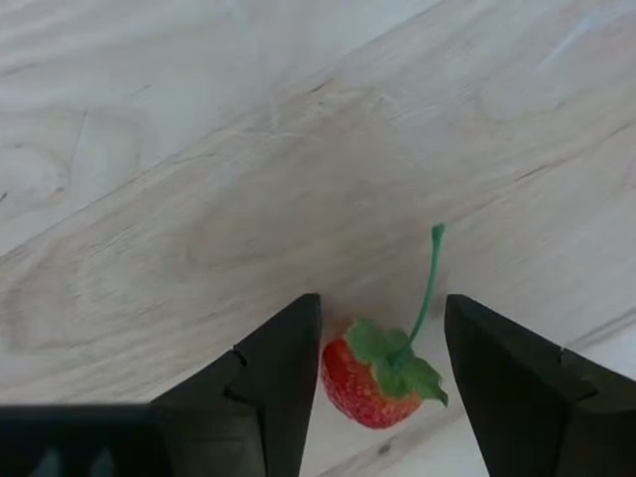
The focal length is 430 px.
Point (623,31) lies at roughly 9.4 cm from the camera.
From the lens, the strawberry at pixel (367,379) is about 10.5 cm away.
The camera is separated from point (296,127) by 10.0 cm.
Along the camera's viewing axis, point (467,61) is 9.6 cm out.
